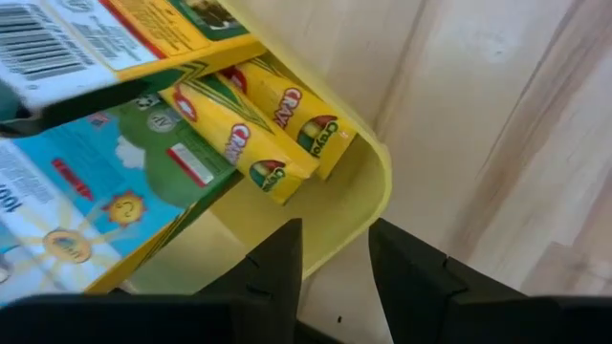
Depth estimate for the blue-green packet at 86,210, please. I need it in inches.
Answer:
5
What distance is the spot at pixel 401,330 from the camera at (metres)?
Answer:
0.08
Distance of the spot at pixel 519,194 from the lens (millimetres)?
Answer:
145
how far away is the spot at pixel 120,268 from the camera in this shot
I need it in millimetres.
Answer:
122
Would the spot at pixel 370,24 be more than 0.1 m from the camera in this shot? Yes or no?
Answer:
yes
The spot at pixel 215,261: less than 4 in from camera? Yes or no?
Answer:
no
